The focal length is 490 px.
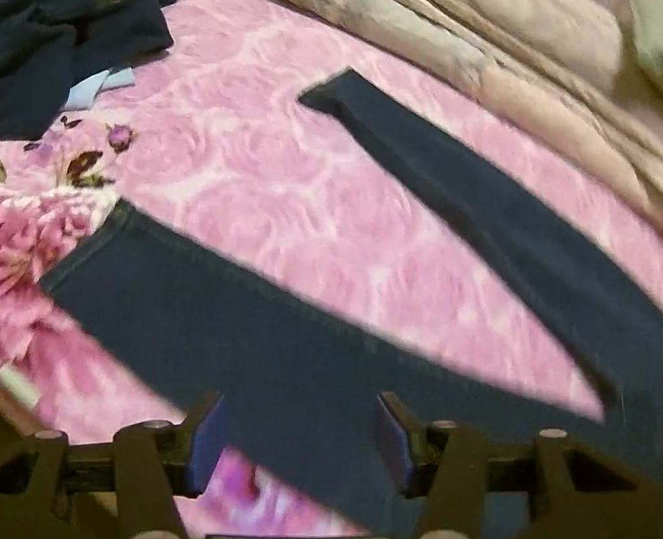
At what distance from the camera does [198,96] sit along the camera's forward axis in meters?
0.602

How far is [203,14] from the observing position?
712 millimetres

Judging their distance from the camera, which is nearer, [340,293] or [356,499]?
[356,499]

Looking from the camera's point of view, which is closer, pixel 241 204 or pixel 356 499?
pixel 356 499

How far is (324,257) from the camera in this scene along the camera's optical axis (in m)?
0.518

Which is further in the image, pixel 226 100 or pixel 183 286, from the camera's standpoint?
pixel 226 100

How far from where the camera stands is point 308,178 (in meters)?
0.572

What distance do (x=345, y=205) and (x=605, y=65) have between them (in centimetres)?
53.4

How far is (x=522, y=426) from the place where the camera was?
437mm

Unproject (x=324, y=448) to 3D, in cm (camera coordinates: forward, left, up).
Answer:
(39.2, 0.5, -14.8)

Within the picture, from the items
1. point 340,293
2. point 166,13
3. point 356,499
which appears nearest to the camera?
point 356,499

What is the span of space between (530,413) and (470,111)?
1.605 ft

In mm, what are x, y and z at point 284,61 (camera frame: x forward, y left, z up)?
(686, 67, 309)

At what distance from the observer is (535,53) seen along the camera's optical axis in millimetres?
704

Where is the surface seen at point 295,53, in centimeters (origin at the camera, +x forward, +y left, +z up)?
(70.5, 5.2, 33.1)

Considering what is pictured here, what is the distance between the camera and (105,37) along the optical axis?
53.7 centimetres

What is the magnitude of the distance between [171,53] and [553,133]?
61.1cm

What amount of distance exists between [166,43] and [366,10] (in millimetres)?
319

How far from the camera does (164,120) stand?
565 mm

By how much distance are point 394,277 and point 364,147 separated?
197 millimetres

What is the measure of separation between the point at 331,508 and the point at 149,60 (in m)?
0.609

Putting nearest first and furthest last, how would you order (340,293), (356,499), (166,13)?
(356,499) → (340,293) → (166,13)

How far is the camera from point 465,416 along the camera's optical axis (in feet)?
1.433
